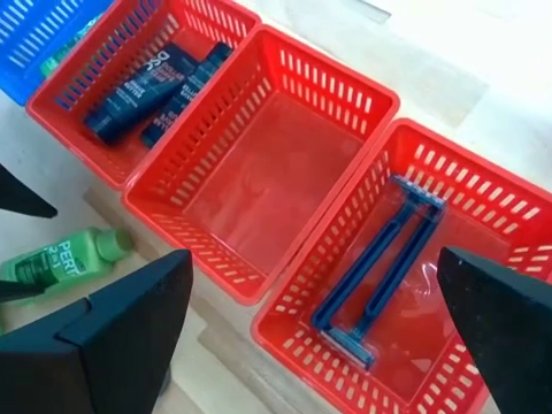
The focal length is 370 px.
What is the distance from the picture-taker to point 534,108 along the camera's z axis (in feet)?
0.84

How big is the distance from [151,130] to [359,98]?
0.553ft

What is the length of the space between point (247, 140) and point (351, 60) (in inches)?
4.13

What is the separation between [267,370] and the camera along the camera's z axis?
0.824 ft

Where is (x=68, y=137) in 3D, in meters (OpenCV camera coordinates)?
(-0.145, -0.049, 0.265)

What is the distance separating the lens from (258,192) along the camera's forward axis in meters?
0.28

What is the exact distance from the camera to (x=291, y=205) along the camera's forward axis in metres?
0.28

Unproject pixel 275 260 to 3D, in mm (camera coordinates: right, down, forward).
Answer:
(0, 38, 266)

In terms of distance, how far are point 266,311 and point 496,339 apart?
0.13m

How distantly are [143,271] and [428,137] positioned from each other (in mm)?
177

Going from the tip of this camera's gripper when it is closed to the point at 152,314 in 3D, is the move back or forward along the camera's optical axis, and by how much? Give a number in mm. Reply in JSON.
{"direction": "back", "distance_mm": 27}

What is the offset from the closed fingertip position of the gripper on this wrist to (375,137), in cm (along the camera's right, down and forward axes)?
(4.3, -5.8, 10.6)

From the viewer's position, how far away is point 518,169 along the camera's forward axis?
0.815 feet

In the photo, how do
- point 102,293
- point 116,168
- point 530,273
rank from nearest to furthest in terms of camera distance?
point 102,293, point 530,273, point 116,168

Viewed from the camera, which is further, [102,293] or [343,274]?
[343,274]

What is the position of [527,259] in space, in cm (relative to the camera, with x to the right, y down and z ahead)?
(14.4, 3.0, 20.9)

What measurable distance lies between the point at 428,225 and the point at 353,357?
95 millimetres

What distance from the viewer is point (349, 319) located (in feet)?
0.79

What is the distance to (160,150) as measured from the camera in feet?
0.80

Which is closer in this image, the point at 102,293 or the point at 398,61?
the point at 102,293

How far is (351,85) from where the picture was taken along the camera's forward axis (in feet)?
0.78

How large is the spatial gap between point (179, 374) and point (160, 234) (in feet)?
0.34

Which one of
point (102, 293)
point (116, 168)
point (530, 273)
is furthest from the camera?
point (116, 168)

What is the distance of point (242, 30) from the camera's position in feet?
0.91

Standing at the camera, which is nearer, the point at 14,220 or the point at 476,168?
the point at 476,168

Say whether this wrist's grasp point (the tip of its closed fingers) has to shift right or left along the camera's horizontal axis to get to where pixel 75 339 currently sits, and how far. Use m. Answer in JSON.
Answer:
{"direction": "left", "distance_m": 0.046}

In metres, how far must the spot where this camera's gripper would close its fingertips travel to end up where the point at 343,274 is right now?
0.15
